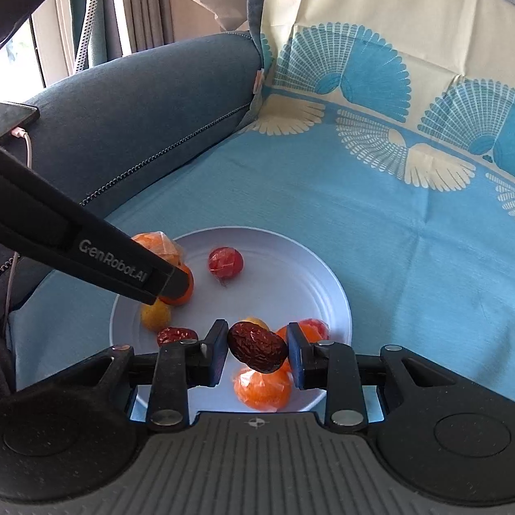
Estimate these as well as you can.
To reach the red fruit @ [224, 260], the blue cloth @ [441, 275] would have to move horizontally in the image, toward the left.
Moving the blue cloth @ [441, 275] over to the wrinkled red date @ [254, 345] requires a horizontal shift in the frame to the left.
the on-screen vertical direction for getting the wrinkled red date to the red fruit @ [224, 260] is up
